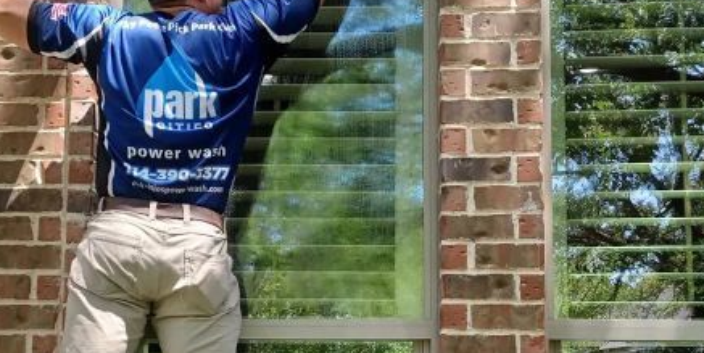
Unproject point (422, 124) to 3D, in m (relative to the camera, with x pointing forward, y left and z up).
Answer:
(3.79, -0.22, 0.16)

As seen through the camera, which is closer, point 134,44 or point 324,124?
point 134,44

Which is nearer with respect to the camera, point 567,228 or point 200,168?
point 200,168

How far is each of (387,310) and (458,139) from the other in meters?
0.58

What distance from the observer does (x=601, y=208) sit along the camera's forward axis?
12.4 feet

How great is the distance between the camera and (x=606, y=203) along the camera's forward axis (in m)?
3.78

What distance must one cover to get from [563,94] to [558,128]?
0.11 metres

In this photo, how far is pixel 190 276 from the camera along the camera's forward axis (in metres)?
3.13

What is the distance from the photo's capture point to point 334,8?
153 inches

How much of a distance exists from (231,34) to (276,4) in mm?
151

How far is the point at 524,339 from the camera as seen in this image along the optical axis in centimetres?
351

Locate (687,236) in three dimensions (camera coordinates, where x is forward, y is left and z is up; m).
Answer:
(3.76, -1.03, -0.18)

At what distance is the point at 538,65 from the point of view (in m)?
3.61

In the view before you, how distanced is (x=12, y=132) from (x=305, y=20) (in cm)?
102

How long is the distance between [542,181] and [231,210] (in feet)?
3.19

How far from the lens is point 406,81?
12.5 ft

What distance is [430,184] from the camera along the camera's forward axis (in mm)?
3750

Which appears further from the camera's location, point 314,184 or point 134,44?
point 314,184

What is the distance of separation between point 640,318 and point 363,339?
85 cm

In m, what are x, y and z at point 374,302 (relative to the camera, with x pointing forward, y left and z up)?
(3.75, -0.07, -0.39)

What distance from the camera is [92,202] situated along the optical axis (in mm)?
3651
